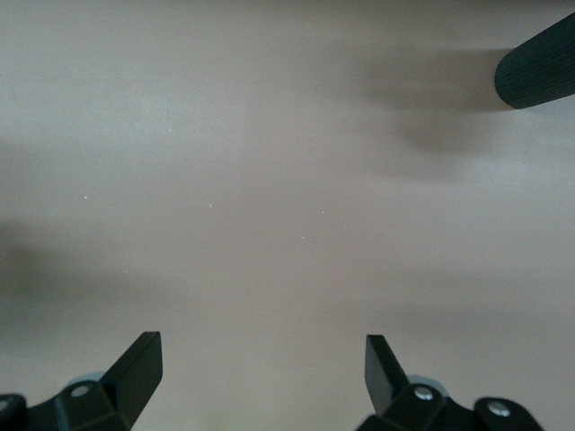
Query: Estimate the camera's range to the surface at column 344, row 56.
Result: around 22.0 in
Query: How far away from the viewer does the surface at column 291, row 365 sit?
Result: around 24.7 in
Query: Which of the surface at column 143, row 368 and the surface at column 68, row 78 is the camera farther from?
Result: the surface at column 68, row 78
Query: How far is the surface at column 225, row 102 from me, looking through this camera?
Result: around 22.6 in
Query: distance from camera to the surface at column 370, row 120?
Result: around 22.4 in
